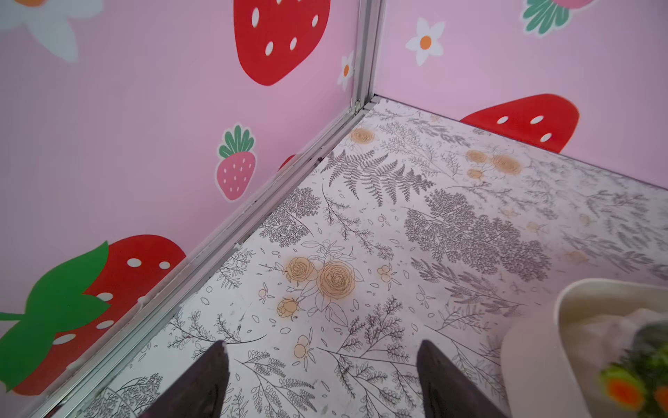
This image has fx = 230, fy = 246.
Along the camera's viewing axis, pixel [217, 234] is 30 centimeters out.
Of pixel [52, 134] and pixel [603, 257], the camera is farther from pixel [603, 257].
Along the camera's viewing axis, pixel [512, 265] is 25 centimeters out.
Pixel [313, 320] lies at a distance from pixel [461, 321] of about 14 centimeters.
The estimated depth of pixel [461, 321] from the camera is 22 centimeters.
The camera is separated from pixel [188, 320] by 23 centimeters.
